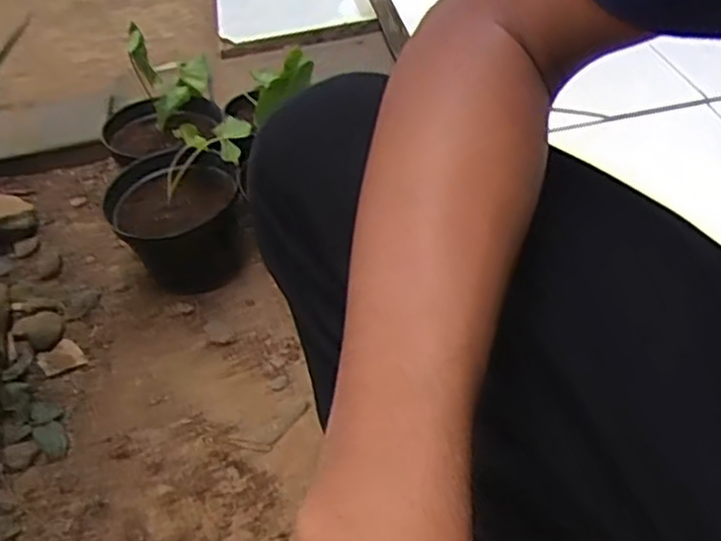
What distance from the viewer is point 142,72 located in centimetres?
92.3

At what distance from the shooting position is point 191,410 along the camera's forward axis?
2.710 feet

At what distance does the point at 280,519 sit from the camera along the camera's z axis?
72.9cm

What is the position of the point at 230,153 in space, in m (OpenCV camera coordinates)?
(-0.159, -0.143, 0.903)

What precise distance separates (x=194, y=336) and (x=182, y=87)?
32.4 cm

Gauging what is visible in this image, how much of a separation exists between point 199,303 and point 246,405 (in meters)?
0.174

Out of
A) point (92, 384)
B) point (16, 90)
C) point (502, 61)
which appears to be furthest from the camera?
point (16, 90)

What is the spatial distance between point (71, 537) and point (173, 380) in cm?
20.1

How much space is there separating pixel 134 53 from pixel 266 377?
1.396 feet

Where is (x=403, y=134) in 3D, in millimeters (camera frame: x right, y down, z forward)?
(17, -54, 295)

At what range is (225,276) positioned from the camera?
3.129 feet

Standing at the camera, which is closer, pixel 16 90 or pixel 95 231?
pixel 95 231

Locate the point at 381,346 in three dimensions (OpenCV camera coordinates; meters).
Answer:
(0.007, 0.025, 0.246)

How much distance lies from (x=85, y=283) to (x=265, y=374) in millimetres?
291

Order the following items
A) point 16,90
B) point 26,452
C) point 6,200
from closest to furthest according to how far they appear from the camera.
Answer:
1. point 26,452
2. point 6,200
3. point 16,90

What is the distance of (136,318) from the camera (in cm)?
93.0

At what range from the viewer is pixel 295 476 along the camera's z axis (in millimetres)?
766

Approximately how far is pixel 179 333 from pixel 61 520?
26.0 cm

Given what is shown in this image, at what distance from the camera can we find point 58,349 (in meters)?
0.887

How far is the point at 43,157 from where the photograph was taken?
43.23 inches

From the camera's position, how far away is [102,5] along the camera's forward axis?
125.0cm

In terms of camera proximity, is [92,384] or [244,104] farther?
[244,104]
